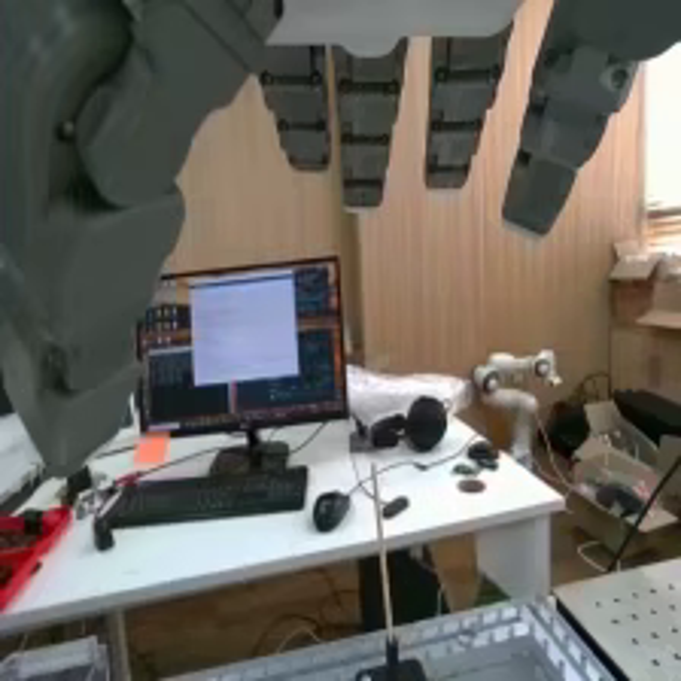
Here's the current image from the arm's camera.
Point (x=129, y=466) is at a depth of 1.17 m.
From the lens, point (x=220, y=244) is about 2.72 m away.
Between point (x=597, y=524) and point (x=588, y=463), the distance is 0.24 m.
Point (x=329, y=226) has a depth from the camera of 2.82 m.
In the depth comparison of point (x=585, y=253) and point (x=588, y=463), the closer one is point (x=588, y=463).
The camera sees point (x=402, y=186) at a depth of 2.73 m.
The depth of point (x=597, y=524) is 2.20 m.
